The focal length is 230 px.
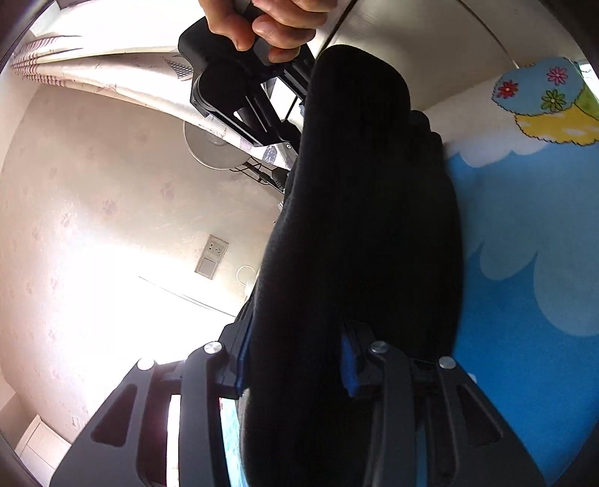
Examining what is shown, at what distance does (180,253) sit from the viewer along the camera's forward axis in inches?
35.25

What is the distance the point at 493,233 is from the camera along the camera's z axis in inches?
3.77

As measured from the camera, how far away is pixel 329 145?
0.093 m

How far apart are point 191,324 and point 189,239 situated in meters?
0.377

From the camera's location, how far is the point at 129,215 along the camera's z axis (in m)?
0.834

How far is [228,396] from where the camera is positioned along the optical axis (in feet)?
0.196

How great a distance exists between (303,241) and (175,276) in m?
0.975

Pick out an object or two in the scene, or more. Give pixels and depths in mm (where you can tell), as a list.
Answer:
- blue cartoon bedsheet (524,243)
- black pants (359,232)
- wall socket (212,256): 930 mm

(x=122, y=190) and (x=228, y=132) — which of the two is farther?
(x=122, y=190)

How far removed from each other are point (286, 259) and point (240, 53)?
185mm

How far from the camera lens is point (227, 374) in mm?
65

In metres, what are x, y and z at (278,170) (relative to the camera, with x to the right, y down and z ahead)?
(-0.063, -0.239, 0.692)

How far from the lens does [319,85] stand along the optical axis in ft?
0.300

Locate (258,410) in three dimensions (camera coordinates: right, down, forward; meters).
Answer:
(-0.015, 0.063, 0.072)

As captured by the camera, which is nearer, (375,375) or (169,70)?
(375,375)

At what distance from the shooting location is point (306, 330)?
87 millimetres

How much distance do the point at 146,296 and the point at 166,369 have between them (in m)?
1.010

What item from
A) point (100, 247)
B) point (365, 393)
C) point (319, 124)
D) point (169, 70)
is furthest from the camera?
point (100, 247)
